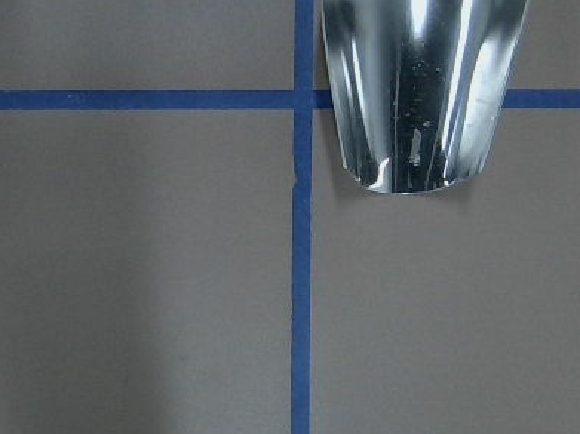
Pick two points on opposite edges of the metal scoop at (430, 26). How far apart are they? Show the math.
True span ≈ 9.5 cm
Endpoints: (321, 13), (519, 38)
Span in pixels = √((519 - 321)² + (38 - 13)²) = 200 px
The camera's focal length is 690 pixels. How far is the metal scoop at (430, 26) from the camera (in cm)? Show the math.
Distance from the camera = focal length × true span / span in pixels = 690 × 9.5 / 200 = 32.8 cm
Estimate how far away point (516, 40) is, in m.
0.330
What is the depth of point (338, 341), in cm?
36.7
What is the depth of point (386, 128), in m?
0.342
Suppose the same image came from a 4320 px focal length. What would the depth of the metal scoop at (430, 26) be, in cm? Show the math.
Distance from the camera = focal length × true span / span in pixels = 4320 × 9.5 / 200 = 205.2 cm
